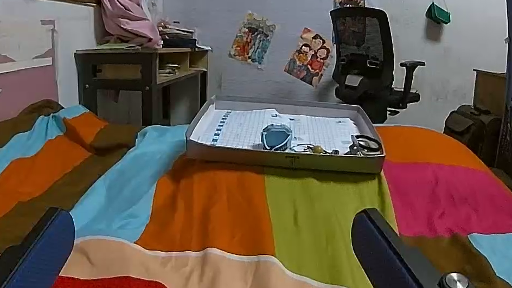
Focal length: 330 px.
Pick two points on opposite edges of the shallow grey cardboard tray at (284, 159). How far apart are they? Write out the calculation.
Actual span ≈ 36.0 cm
Edge pixels: (190, 127), (381, 141)
Span in pixels = √((381 - 190)² + (141 - 127)²) = 192 px
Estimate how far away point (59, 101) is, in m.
1.28
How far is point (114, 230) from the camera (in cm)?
46.9
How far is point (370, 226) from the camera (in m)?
0.10
